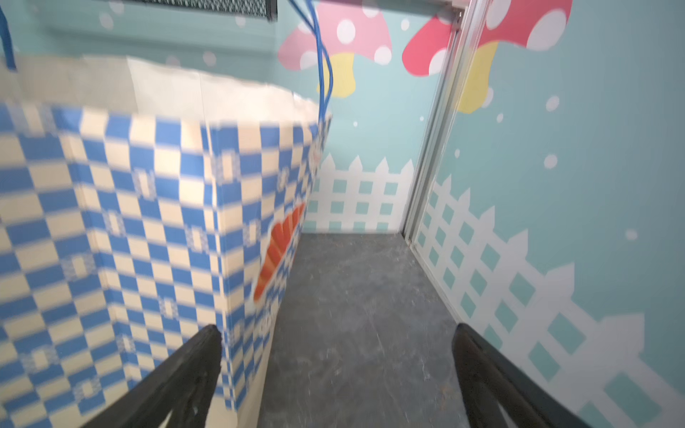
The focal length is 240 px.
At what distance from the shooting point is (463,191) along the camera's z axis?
431mm

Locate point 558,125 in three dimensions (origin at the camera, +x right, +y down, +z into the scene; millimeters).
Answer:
(258, -87, 278)

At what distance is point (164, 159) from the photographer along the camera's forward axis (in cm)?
10.6

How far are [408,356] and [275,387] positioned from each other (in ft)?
0.56

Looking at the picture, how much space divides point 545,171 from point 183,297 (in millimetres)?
385

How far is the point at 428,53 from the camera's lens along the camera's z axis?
43.9 centimetres

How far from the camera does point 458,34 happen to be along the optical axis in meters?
0.42

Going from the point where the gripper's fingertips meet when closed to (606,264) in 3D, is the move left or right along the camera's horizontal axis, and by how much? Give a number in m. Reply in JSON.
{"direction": "right", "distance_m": 0.264}

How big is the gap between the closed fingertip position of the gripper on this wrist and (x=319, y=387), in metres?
0.23

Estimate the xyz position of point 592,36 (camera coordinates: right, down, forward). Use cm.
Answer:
(26.6, -16.3, 24.7)

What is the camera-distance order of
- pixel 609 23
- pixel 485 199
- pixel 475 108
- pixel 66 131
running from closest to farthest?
pixel 66 131 < pixel 609 23 < pixel 485 199 < pixel 475 108

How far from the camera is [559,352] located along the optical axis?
0.27 metres

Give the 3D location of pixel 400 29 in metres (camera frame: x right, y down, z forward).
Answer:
(0.111, -0.286, 0.416)

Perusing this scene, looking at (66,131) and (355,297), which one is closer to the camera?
(66,131)

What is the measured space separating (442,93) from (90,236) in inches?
20.16

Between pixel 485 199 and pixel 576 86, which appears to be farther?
pixel 485 199

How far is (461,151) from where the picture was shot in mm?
437

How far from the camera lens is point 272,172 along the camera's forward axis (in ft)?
0.43

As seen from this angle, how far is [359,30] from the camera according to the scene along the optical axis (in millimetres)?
408

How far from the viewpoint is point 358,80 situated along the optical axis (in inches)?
17.36

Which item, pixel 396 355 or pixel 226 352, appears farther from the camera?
pixel 396 355

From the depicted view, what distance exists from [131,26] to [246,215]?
0.44 metres

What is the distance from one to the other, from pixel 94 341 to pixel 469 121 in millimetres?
516

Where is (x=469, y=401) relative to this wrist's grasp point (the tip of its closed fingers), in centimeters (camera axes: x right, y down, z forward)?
(4.8, 1.4, -1.0)

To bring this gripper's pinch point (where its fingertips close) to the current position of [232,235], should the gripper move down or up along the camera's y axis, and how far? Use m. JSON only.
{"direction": "up", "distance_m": 0.036}

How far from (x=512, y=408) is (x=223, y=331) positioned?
136 mm

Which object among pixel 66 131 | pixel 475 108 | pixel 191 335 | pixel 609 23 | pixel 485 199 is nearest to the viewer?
pixel 66 131
